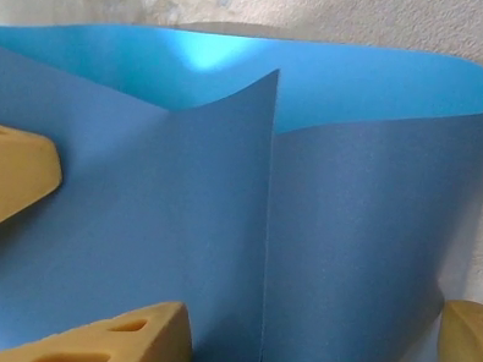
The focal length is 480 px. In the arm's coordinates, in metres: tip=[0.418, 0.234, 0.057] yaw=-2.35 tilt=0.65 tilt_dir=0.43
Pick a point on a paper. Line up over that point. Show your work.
Paper: at (286, 188)
Going straight down, the gripper lands at: (316, 323)
Error right in the picture ≈ 0.001 m
Error up in the picture ≈ 0.030 m
Picture right, in the arm's axes = (cos(yaw), sin(yaw)) = (cos(-2.35), sin(-2.35)) = (-0.703, -0.711)
Picture up, in the arm's axes = (-sin(yaw), cos(yaw)) = (0.711, -0.703)
Move = error right * picture right + error up * picture up = 0.001 * (-0.703, -0.711) + 0.030 * (0.711, -0.703) = (0.021, -0.022) m
New position = tip + move = (0.418, 0.234) + (0.021, -0.022) = (0.439, 0.212) m
Distance to move = sqrt(0.021^2 + (-0.022)^2) = 0.030 m
Already lined up (within 0.02 m)? 0.030 >= 0.02, so no
